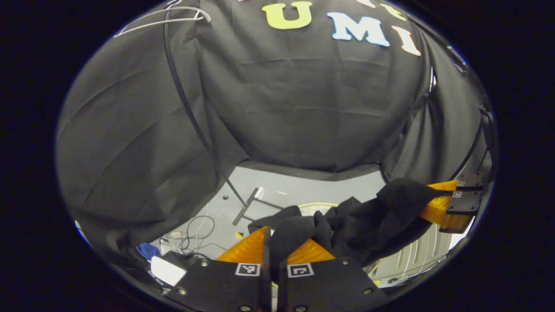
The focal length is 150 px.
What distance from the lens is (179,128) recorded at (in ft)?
2.581

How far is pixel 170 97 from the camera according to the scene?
2.181ft

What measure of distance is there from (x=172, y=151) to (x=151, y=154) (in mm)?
154

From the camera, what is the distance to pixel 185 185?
938 mm

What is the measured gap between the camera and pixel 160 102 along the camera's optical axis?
62.0cm

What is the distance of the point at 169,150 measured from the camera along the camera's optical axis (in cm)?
77.0

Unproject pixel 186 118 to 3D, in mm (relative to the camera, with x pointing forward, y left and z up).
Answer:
(802, 592, 274)

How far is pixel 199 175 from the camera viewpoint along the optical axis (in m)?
1.022

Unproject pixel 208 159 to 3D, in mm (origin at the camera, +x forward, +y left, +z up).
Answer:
(1042, 526, -28)

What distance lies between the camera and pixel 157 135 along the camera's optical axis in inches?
26.41

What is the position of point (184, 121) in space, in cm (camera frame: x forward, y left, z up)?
(80.2, 60.1, 25.3)

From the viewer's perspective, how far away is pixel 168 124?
0.714 m

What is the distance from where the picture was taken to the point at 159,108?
62.7cm

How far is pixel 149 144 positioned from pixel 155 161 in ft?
0.456
